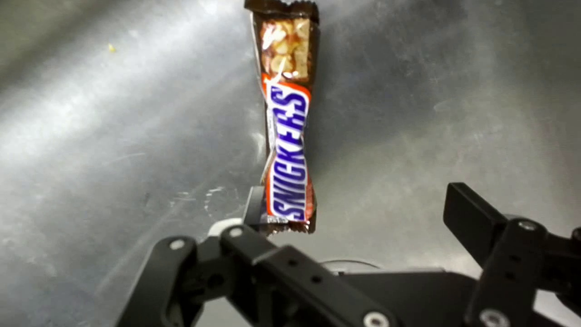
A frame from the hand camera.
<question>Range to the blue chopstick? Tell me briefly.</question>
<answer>This photo doesn't show any blue chopstick.</answer>
<question>Is the separation between point <178, 34> and the camera under 0.091 m? (yes/no)</question>
<answer>No</answer>
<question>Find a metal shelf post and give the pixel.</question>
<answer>I can't spot any metal shelf post.</answer>
<question>Is a brown packet visible? (yes/no)</question>
<answer>Yes</answer>
